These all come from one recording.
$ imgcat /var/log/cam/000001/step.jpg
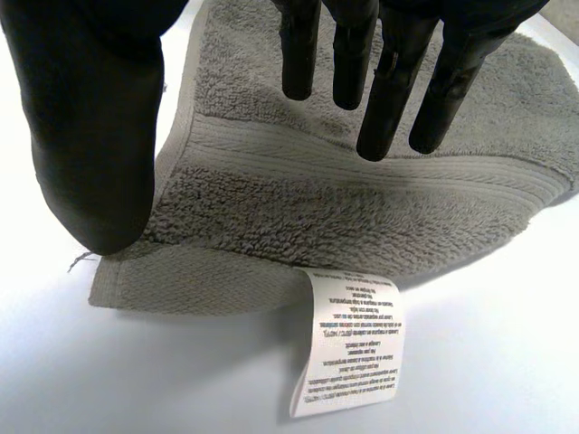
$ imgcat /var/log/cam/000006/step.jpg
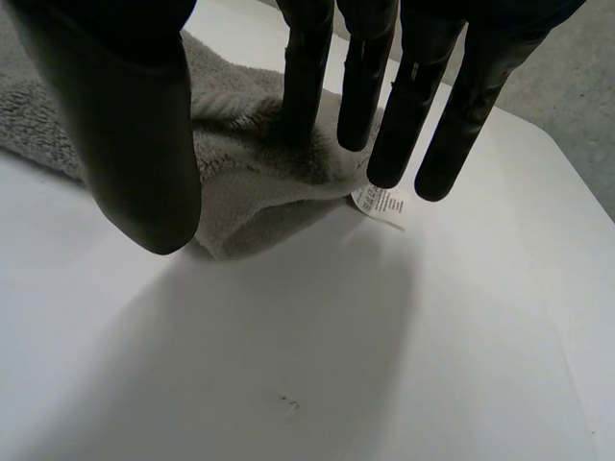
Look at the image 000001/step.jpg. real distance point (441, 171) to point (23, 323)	20.1 centimeters
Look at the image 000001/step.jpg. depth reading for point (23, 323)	12.3 centimeters
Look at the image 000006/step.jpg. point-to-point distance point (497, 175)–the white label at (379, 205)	18.2 centimeters
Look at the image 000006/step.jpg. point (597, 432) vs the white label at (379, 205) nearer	point (597, 432)
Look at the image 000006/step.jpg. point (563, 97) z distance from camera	60.6 centimeters
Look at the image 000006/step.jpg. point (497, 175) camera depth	35.0 centimeters
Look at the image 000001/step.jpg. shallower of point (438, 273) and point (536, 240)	point (438, 273)
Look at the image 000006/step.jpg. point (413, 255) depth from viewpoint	20.2 centimeters
